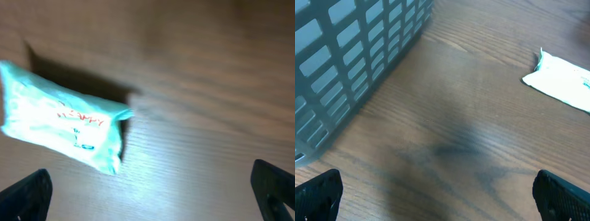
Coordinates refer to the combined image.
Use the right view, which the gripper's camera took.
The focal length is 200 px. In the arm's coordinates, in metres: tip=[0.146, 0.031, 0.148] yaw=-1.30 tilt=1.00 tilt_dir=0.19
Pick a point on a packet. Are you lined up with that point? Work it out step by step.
Packet: pixel (565, 83)
Where the gripper would land, going straight down: (417, 209)
Gap right in the picture ≈ 0.231 m
Gap up in the picture ≈ 0.188 m
Picture right, in the arm's axes = (cos(yaw), sin(yaw)) = (cos(-1.30), sin(-1.30)) = (0.267, -0.964)
Picture up, in the arm's axes = (-sin(yaw), cos(yaw)) = (0.964, 0.267)
Move = gap right × picture right + gap up × picture up = 0.231 × (0.267, -0.964) + 0.188 × (0.964, 0.267) = (0.243, -0.172) m
Target = tip + move = (0.146, 0.031) + (0.243, -0.172) = (0.389, -0.141) m
Length of the move = √(0.243² + (-0.172)²) = 0.298 m
Lined up (within 0.02 m)? 0.298 ≥ 0.02, so no
